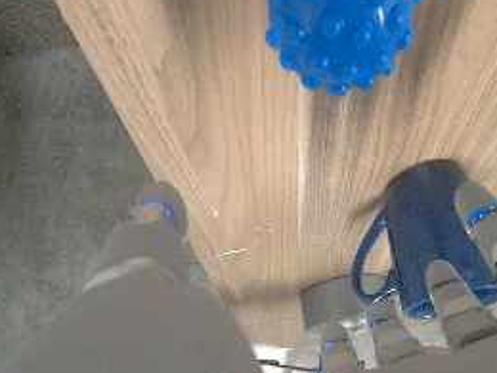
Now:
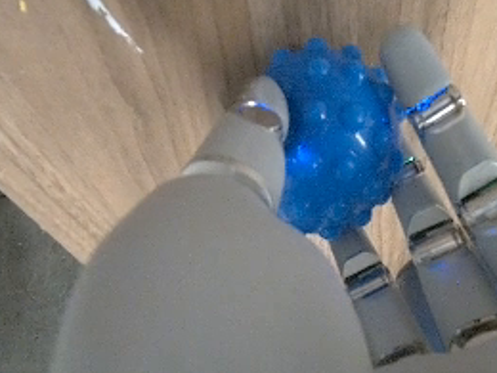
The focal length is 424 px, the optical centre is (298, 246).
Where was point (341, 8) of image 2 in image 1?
out of view
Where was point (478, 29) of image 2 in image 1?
out of view
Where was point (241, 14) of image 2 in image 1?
out of view
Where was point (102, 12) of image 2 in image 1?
out of view
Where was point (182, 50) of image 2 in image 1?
out of view
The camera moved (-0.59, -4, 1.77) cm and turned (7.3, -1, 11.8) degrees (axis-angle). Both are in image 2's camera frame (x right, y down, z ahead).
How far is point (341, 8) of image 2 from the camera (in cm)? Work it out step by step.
In image 1: out of view, so can't triangulate
Depth by eye ≈ 14.7 cm
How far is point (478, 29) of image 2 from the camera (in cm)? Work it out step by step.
In image 1: out of view, so can't triangulate
Depth by eye ≈ 17.5 cm
